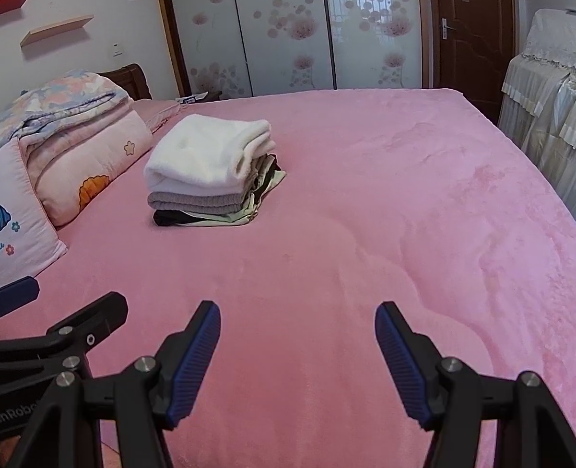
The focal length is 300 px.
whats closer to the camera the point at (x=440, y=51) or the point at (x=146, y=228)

The point at (x=146, y=228).

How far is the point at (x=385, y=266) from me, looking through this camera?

473 millimeters.

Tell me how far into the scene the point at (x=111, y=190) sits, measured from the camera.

920 millimeters.

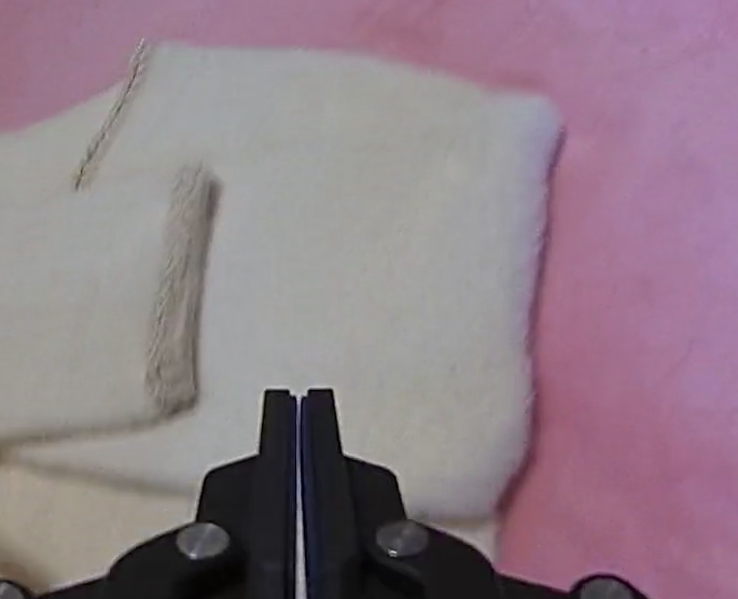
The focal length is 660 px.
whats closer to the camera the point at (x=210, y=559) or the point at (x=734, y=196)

The point at (x=210, y=559).

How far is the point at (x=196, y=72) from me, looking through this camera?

378 millimeters.

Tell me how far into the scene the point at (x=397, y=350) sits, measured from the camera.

252 millimeters.

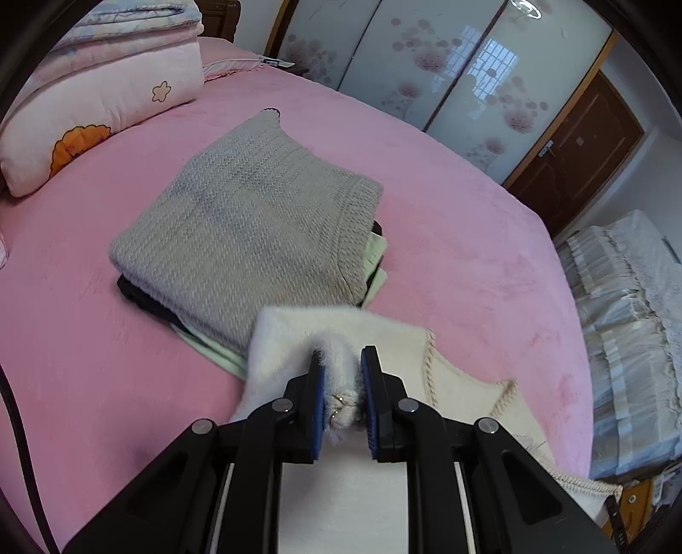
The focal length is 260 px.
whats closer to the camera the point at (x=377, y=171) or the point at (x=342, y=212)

The point at (x=342, y=212).

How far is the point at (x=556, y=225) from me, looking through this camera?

2013 millimeters.

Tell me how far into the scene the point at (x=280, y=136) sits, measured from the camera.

334 millimeters.

